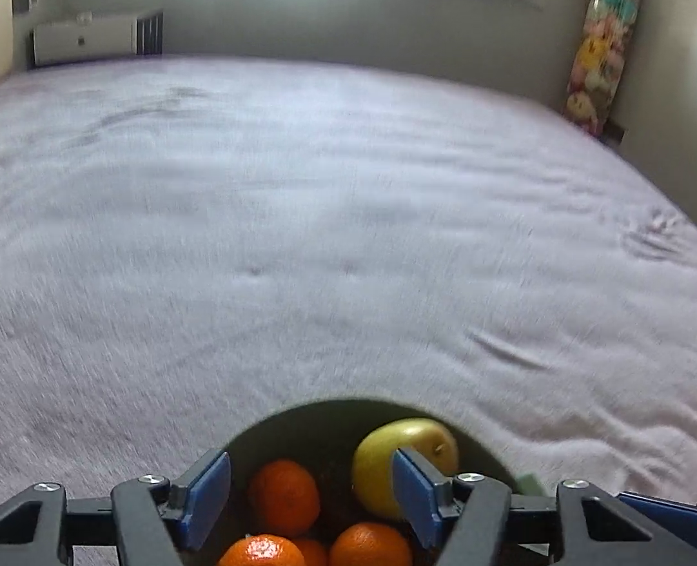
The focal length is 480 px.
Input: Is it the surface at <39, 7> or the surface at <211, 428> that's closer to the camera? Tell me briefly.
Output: The closer one is the surface at <211, 428>.
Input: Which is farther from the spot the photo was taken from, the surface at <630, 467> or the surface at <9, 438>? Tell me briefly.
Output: Farther: the surface at <630, 467>
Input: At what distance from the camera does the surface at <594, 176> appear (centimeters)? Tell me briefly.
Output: I'd say 100.9 centimetres.
